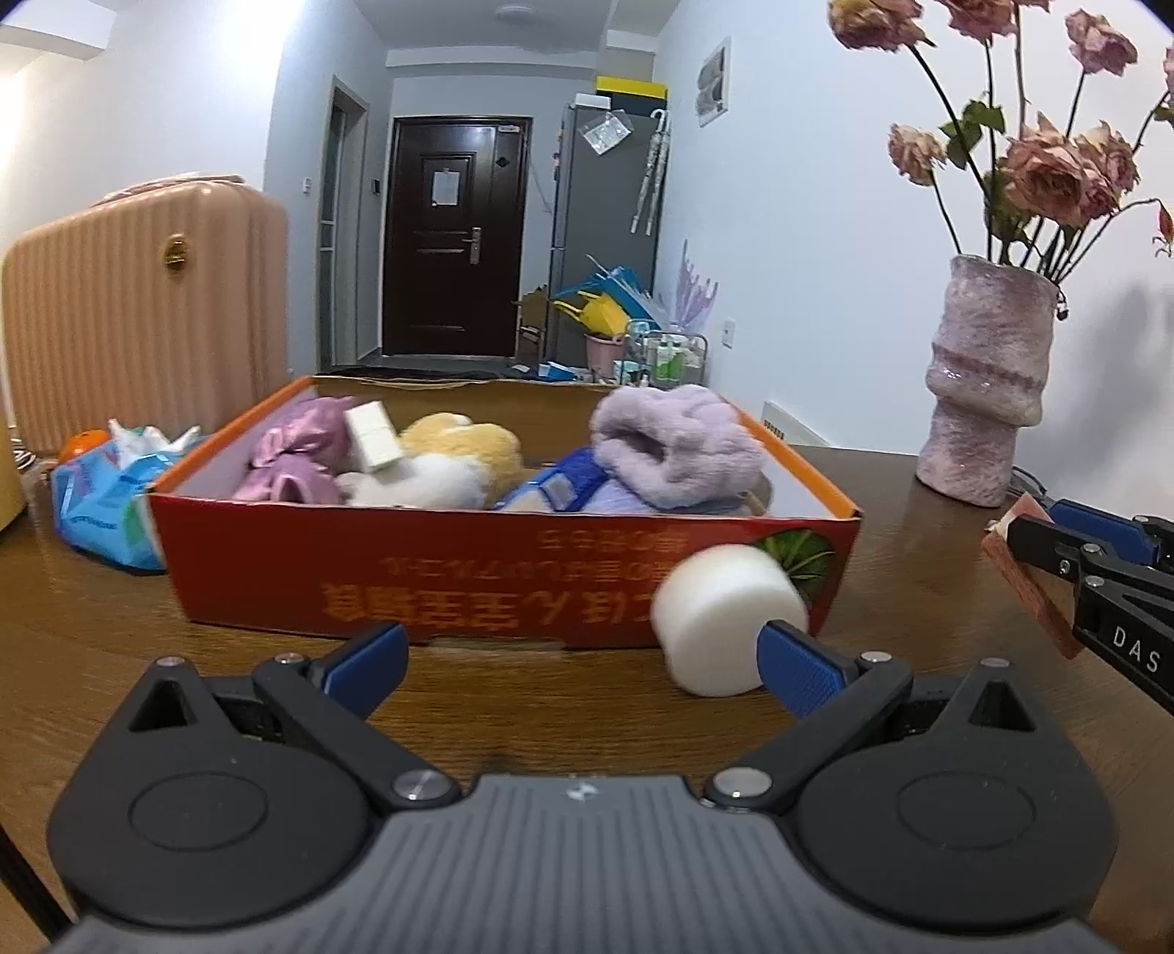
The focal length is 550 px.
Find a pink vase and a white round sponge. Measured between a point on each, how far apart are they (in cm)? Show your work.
Pink vase: at (992, 343), depth ≈ 39.0 cm
White round sponge: at (711, 607), depth ≈ 19.7 cm
Difference across the image ≈ 37.4 cm
Depth difference = 39.0 - 19.7 = 19.3 cm
Total distance = √(difference across the image² + depth difference²) = √(37.4² + 19.3²) = 42.1 cm
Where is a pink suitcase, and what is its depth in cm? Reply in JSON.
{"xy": [144, 306], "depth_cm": 30.9}
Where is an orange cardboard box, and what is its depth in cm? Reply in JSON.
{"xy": [577, 581], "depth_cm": 22.1}
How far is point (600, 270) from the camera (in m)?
2.697
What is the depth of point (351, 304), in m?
3.576
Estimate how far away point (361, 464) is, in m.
0.289
